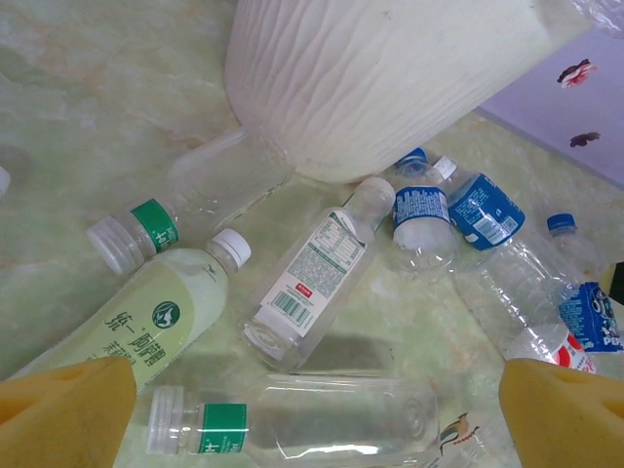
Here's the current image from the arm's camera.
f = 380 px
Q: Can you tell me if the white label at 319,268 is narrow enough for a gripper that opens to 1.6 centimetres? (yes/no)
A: no
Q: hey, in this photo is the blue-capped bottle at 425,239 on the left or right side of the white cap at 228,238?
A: right
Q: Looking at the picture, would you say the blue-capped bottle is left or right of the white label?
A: right
